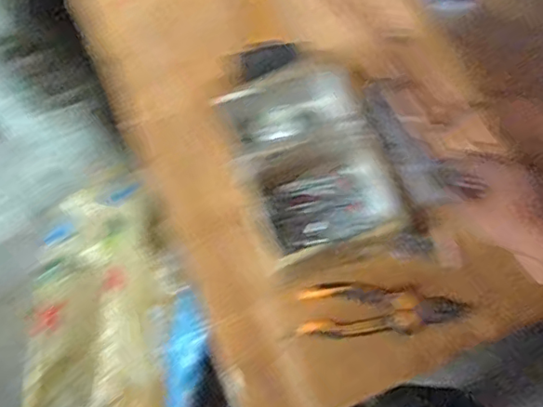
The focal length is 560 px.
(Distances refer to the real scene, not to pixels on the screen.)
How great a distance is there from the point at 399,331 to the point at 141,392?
3.167 feet

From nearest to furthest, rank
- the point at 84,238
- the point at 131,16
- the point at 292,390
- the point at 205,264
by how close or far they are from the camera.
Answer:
the point at 292,390 → the point at 205,264 → the point at 131,16 → the point at 84,238

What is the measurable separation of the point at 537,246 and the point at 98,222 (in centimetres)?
108.5

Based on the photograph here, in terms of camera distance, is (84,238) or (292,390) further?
(84,238)

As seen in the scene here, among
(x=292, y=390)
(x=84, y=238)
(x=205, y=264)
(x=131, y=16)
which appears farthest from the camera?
(x=84, y=238)

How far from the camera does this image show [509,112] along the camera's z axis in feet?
2.314

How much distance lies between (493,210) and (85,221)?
1058mm

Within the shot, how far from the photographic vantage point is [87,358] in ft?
4.553

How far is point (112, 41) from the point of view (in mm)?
771

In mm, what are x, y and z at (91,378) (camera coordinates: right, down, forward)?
(-444, 433, 1383)

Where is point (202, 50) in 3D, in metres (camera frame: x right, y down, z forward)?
(-0.092, -0.203, 0.743)

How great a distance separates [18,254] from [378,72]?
1.170 meters

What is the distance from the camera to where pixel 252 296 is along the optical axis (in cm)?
65.0

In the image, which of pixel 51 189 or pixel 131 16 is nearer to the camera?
pixel 131 16

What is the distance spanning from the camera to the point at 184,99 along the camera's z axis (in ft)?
2.350

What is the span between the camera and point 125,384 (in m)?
1.393

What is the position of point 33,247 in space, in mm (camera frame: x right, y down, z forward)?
(-640, 119, 1508)

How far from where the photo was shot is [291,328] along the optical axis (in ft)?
2.080

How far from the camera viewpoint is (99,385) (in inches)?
54.49

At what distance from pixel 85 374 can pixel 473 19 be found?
3.858 ft

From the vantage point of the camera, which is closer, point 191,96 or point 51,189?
point 191,96

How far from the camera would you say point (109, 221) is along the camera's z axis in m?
1.369

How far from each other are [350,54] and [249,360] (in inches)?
16.20
